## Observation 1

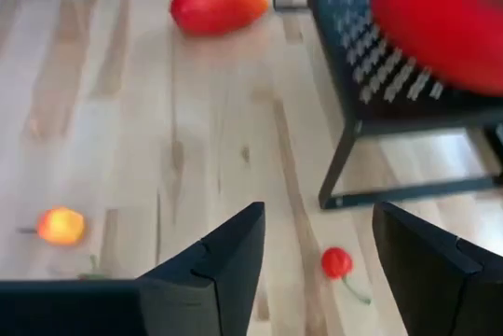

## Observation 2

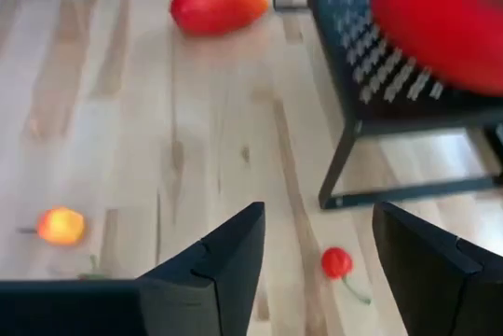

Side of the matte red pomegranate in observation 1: right.
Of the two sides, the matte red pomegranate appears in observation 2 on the right.
